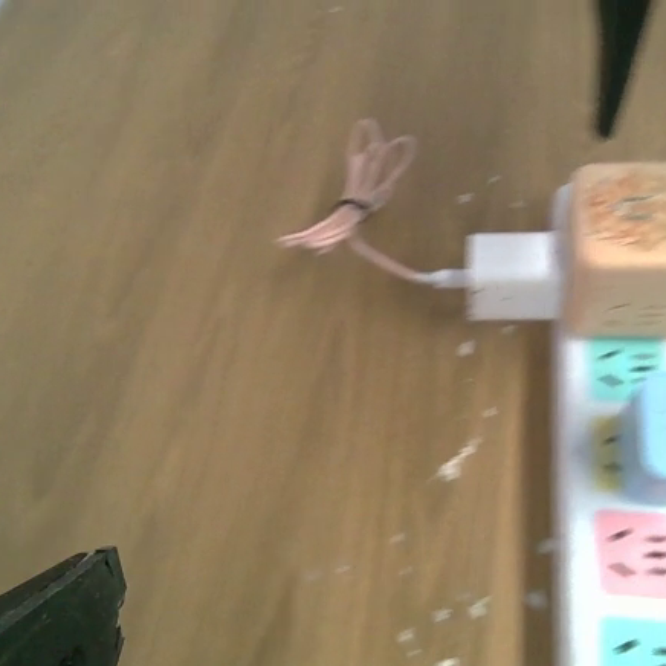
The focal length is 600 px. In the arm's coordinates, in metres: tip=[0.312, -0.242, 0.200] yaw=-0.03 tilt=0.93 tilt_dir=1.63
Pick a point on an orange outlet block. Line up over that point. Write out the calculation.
Orange outlet block: pixel (648, 236)
Going straight down, the gripper lands at: (456, 646)
Offset right in the picture ≈ 0.088 m
Offset up in the picture ≈ 0.143 m
Picture right, in the arm's axes = (cos(yaw), sin(yaw)) = (cos(-0.03), sin(-0.03)) = (1.000, -0.030)
Picture up, in the arm's axes = (-sin(yaw), cos(yaw)) = (0.030, 1.000)
Move = offset right × picture right + offset up × picture up = 0.088 × (1.000, -0.030) + 0.143 × (0.030, 1.000) = (0.092, 0.140) m
Target = tip + move = (0.312, -0.242) + (0.092, 0.140) = (0.404, -0.102) m
Length of the move = √(0.092² + 0.140²) = 0.168 m
Lined up to begin with (within 0.02 m)? 0.168 ≥ 0.02, so no
